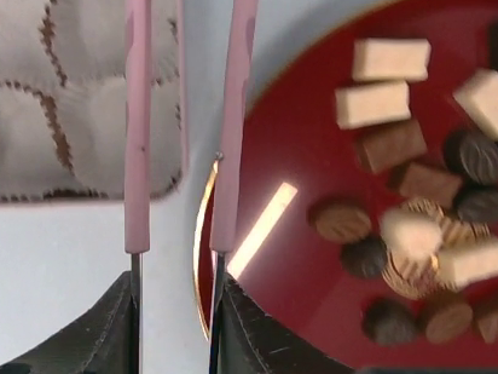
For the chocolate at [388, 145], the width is 24 millimetres.
